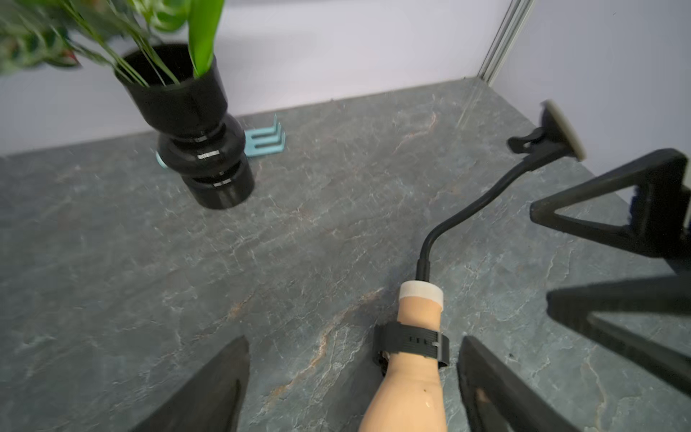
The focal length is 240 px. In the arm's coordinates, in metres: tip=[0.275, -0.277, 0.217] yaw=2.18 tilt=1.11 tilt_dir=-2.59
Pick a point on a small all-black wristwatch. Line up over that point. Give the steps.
Small all-black wristwatch: pixel (397, 338)
Going straight down, the gripper lands at: (328, 384)
Offset right in the picture ≈ 0.056 m
Offset up in the picture ≈ 0.028 m
Picture right, in the arm's axes = (cos(yaw), sin(yaw)) = (cos(2.18), sin(2.18)) = (-0.572, 0.820)
Picture up, in the arm's axes = (-sin(yaw), cos(yaw)) = (-0.820, -0.572)
Move = offset right * picture right + offset up * picture up = 0.056 * (-0.572, 0.820) + 0.028 * (-0.820, -0.572) = (-0.055, 0.030) m
Goal = tip + move = (0.275, -0.277) + (-0.055, 0.030) = (0.220, -0.247) m
Distance to move = sqrt((-0.055)^2 + 0.030^2) = 0.063 m
Lined up to begin with (within 0.02 m)? 0.063 >= 0.02, so no
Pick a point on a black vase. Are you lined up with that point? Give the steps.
Black vase: pixel (183, 110)
Going straight down, the gripper lands at: (328, 384)
Offset right in the picture ≈ -0.173 m
Offset up in the picture ≈ 0.224 m
Picture right, in the arm's axes = (cos(yaw), sin(yaw)) = (cos(2.18), sin(2.18)) = (-0.572, 0.820)
Picture up, in the arm's axes = (-sin(yaw), cos(yaw)) = (-0.820, -0.572)
Move = offset right * picture right + offset up * picture up = -0.173 * (-0.572, 0.820) + 0.224 * (-0.820, -0.572) = (-0.085, -0.270) m
Goal = tip + move = (0.275, -0.277) + (-0.085, -0.270) = (0.190, -0.547) m
Distance to move = sqrt((-0.085)^2 + (-0.270)^2) = 0.283 m
Lined up (within 0.02 m)? 0.283 >= 0.02, so no
